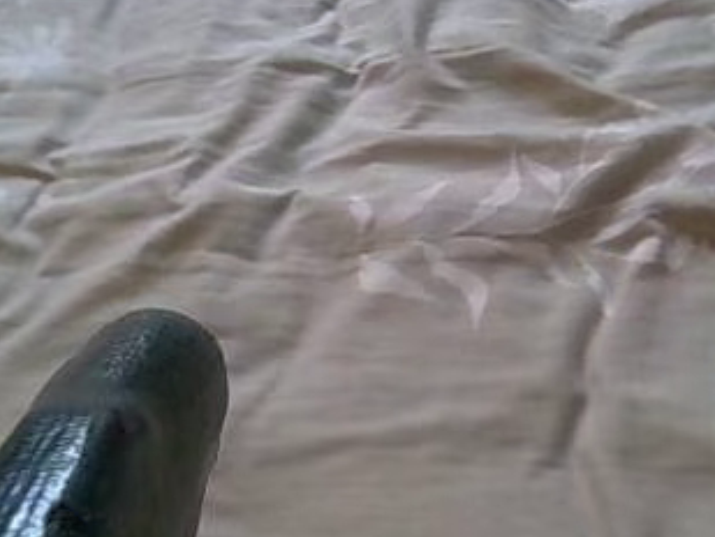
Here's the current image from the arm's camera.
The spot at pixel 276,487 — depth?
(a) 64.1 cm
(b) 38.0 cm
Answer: (b) 38.0 cm
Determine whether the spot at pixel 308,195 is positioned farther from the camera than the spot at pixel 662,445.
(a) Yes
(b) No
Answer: (a) Yes
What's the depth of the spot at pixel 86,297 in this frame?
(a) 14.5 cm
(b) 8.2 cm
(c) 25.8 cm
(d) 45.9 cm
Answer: (d) 45.9 cm
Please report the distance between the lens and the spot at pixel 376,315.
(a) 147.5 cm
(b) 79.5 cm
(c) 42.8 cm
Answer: (c) 42.8 cm
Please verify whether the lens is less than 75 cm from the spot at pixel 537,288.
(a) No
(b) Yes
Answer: (b) Yes
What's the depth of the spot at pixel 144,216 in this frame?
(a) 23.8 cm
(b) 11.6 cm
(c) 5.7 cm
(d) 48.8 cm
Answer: (d) 48.8 cm
